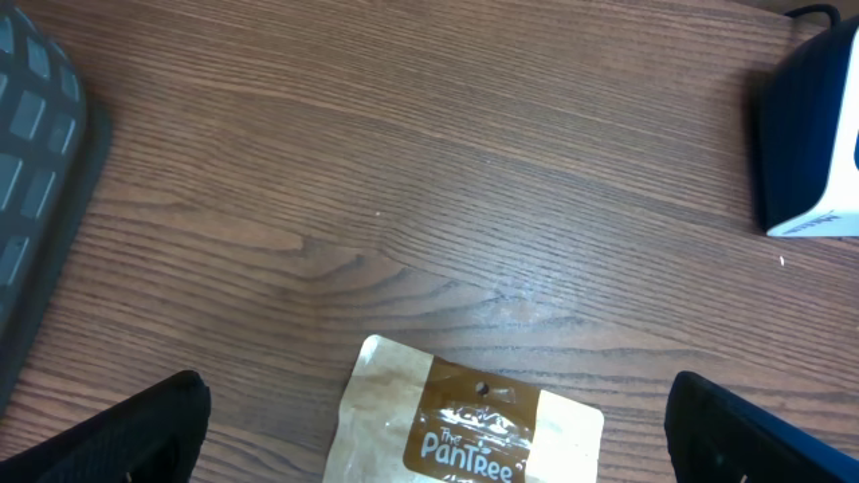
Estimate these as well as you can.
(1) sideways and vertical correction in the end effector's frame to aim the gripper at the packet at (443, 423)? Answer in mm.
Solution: right: 8 / down: 130
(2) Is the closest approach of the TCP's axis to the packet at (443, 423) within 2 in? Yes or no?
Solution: no
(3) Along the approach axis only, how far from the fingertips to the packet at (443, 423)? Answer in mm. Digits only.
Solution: 107
